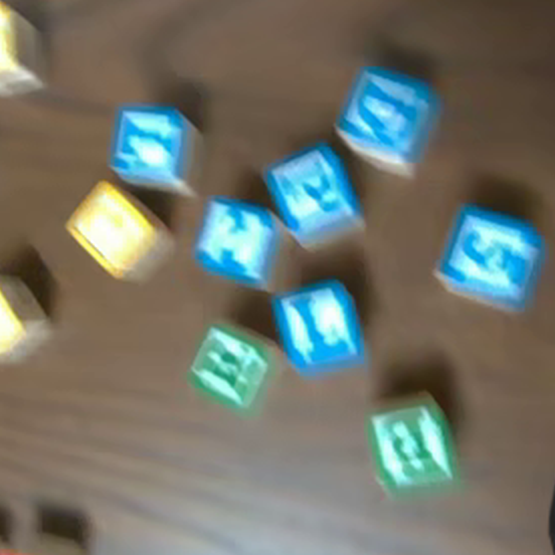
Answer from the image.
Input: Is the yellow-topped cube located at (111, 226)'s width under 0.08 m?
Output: Yes
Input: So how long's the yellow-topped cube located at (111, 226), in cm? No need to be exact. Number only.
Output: 5
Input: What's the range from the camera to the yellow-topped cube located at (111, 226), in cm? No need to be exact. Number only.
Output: 30
